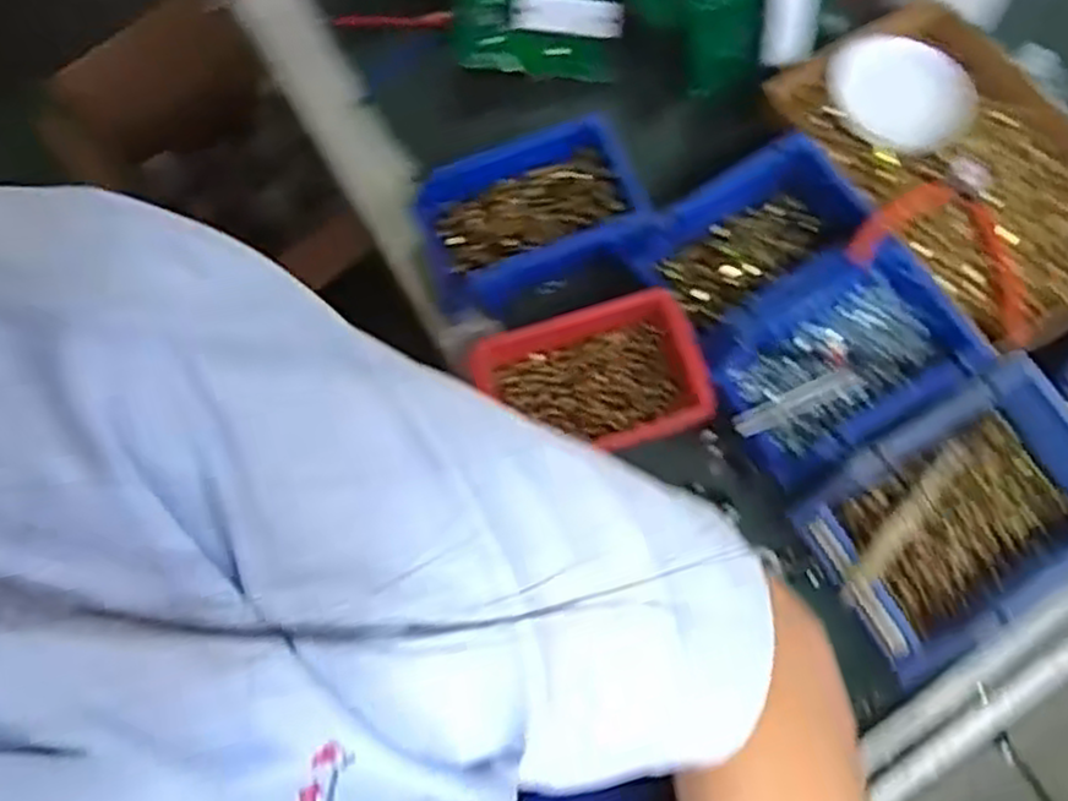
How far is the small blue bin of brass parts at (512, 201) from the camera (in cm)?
66.7
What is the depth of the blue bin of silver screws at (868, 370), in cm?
61.0
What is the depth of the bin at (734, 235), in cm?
65.4
